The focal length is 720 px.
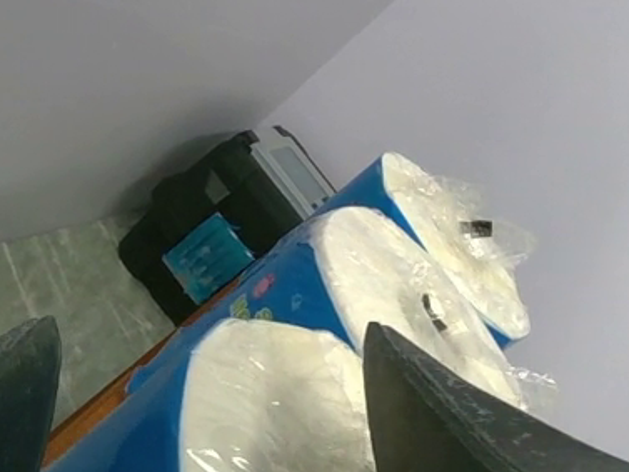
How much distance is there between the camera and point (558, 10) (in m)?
0.837

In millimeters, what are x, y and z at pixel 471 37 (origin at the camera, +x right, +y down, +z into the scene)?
(180, -231, 867)

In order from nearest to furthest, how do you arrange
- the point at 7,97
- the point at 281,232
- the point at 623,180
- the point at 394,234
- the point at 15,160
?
the point at 394,234 → the point at 7,97 → the point at 15,160 → the point at 281,232 → the point at 623,180

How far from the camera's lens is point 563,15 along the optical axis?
836 mm

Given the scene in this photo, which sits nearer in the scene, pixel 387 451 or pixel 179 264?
pixel 387 451

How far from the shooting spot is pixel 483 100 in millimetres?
875

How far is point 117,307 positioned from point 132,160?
16.1cm

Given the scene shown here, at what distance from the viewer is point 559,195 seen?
86.6cm

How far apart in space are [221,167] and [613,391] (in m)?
0.531

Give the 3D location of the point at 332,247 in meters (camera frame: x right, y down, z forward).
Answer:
(0.005, 0.004, 0.230)

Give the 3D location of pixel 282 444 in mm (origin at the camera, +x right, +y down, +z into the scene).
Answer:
(-6, 41, 140)

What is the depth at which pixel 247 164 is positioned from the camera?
0.765m

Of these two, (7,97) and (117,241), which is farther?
(117,241)

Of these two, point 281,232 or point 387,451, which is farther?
point 281,232

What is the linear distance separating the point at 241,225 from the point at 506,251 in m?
0.442

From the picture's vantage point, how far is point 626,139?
83.7cm

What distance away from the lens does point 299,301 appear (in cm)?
22.0

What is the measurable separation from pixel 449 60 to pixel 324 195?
0.718ft

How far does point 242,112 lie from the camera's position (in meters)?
0.870

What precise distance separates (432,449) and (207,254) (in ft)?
2.221

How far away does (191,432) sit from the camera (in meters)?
0.126

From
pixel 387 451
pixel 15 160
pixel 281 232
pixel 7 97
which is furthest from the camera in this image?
pixel 281 232

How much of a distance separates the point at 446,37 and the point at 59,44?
0.526 meters
